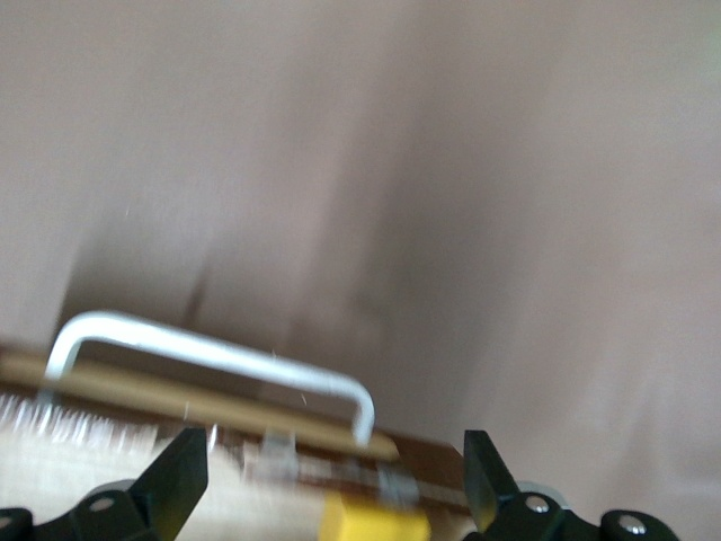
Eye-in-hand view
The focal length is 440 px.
What planar move lines the claw up with the handle seen at (136, 333), no forward motion? (in inches) A rough figure will do.
5 to the left; 1 up
Along the approach axis, how far is the handle seen at (136, 333) ahead of the jaws? (in inches) A rough figure will do.
3
